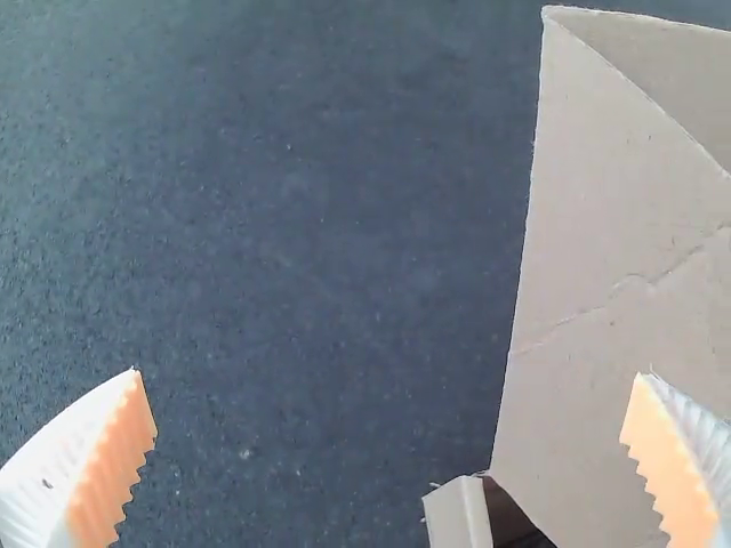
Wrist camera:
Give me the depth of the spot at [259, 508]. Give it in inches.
Approx. 9.6 in

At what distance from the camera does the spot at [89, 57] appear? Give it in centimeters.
Approx. 34.4 cm

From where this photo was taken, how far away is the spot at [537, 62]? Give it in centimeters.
Approx. 37.0 cm

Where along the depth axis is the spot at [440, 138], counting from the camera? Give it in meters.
Approx. 0.333 m

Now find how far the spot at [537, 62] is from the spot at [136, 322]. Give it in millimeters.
Approx. 282 mm

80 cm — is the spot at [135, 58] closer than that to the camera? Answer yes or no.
Yes

